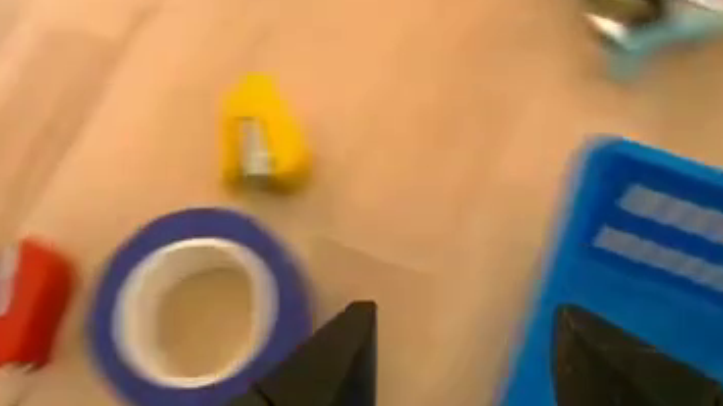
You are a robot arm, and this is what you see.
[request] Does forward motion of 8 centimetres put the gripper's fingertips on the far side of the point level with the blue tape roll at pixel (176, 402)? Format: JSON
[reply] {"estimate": true}
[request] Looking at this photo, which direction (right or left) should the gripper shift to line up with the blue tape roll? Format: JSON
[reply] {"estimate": "left"}
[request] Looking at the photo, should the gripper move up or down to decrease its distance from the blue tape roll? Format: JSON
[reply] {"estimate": "down"}
